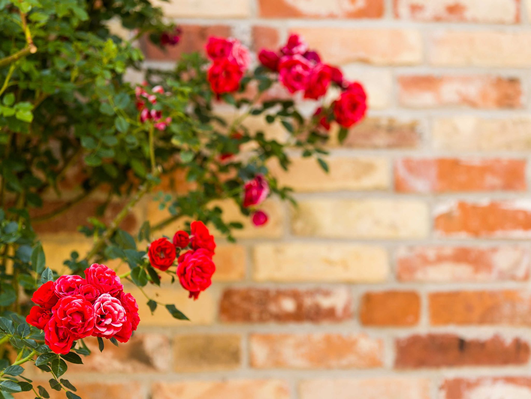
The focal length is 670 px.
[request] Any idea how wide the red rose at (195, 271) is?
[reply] 5.5 centimetres, roughly.
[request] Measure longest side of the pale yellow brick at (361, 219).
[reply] I'd say 22.1 centimetres.
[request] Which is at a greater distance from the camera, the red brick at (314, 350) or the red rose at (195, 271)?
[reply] The red brick lies farther out.
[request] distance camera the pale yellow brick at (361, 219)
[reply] It's 109.1 centimetres away.
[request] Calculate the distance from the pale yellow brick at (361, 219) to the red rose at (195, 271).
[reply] Close to 42.5 centimetres.
